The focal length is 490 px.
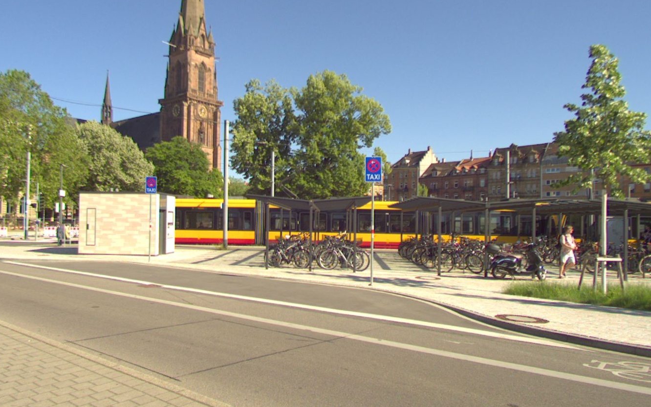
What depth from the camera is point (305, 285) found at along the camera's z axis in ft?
41.2

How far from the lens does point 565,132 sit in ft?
42.6

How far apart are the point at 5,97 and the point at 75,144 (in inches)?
383

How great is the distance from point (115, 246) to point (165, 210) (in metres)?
2.88

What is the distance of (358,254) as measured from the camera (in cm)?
1701

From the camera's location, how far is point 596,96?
485 inches

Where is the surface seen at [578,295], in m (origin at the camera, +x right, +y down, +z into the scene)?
(5.62, 2.02, 11.50)

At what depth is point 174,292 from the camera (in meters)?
11.0

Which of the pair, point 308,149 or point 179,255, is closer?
point 179,255

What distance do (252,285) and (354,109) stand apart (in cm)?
5360

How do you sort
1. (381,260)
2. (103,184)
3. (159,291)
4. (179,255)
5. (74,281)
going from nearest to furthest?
(159,291) < (74,281) < (381,260) < (179,255) < (103,184)

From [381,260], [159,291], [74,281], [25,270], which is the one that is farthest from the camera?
[381,260]

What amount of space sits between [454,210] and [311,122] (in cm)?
4391

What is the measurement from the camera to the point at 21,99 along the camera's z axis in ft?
203

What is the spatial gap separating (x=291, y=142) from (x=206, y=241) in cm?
3539

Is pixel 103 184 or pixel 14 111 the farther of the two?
pixel 103 184

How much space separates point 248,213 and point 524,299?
23.8 metres

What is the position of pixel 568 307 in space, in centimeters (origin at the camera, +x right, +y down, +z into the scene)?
(473, 199, 1006)

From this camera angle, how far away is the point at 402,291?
1144 cm

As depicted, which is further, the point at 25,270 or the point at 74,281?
the point at 25,270

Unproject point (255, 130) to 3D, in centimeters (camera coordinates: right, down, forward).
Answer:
(-910, -917, 6222)

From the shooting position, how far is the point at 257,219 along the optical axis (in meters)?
33.0

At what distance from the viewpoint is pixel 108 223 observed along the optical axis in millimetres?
21412
